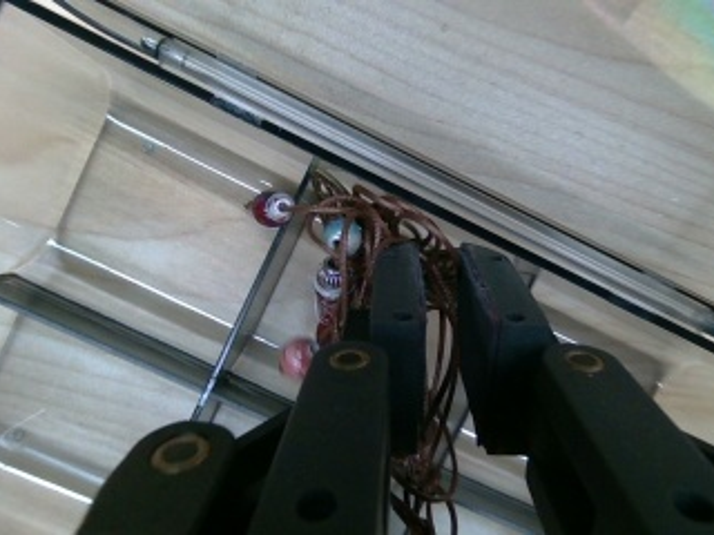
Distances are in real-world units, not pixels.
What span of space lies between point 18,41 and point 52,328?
79mm

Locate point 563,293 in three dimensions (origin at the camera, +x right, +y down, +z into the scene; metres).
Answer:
(0.061, 0.008, 0.138)

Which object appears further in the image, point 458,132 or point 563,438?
point 458,132

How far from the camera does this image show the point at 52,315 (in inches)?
5.60

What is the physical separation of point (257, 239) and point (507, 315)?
0.08 metres

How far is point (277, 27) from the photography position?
0.444 feet

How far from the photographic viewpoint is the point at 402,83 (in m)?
0.14

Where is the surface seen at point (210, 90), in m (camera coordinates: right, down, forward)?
(-0.027, -0.034, 0.094)

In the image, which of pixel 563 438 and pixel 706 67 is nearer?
pixel 563 438

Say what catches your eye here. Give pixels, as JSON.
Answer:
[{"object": "brown beaded cord necklace", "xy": [373, 239]}, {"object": "clear compartment box", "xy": [61, 143]}]

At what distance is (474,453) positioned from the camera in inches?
5.69

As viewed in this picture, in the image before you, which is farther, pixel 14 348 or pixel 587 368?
pixel 14 348

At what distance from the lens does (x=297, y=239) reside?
5.40 inches

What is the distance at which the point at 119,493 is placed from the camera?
5.3 centimetres

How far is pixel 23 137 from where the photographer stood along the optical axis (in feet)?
0.46

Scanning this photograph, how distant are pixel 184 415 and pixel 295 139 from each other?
0.09m

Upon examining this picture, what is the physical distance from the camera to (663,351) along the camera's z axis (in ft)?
0.46

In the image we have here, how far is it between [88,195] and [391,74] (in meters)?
0.09
